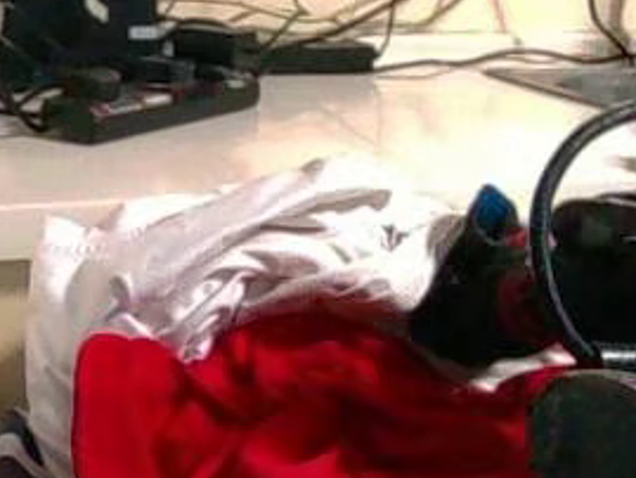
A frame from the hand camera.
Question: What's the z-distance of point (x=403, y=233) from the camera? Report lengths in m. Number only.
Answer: 0.455

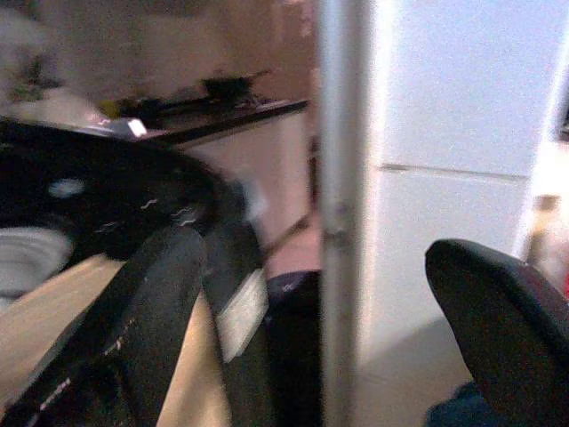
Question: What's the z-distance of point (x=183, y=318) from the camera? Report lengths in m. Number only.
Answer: 0.087

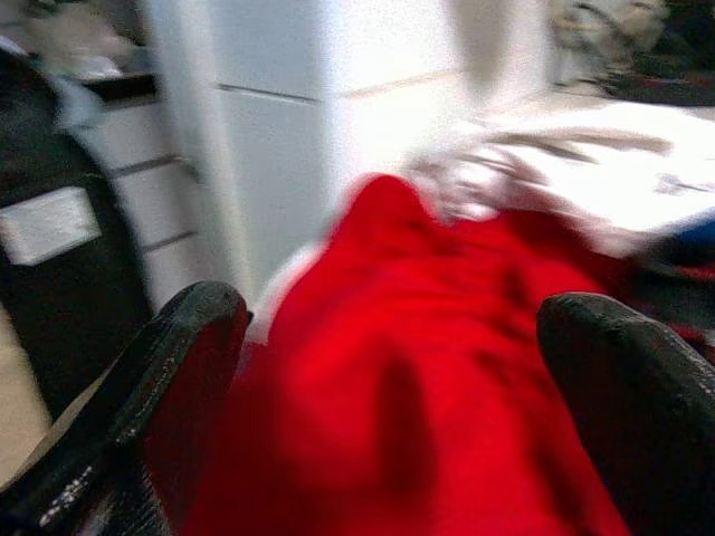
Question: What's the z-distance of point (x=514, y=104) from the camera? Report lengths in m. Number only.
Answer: 0.543

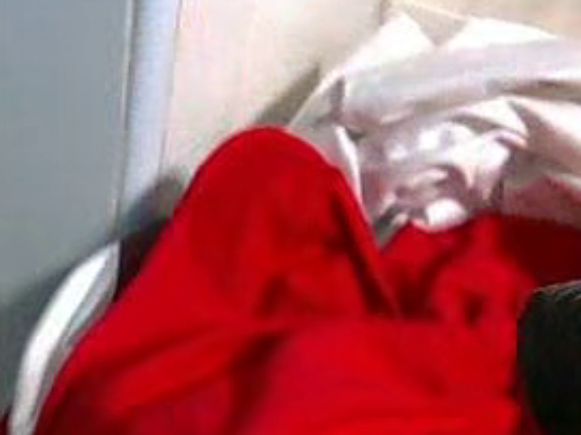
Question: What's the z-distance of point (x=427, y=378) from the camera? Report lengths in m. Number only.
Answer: 0.260

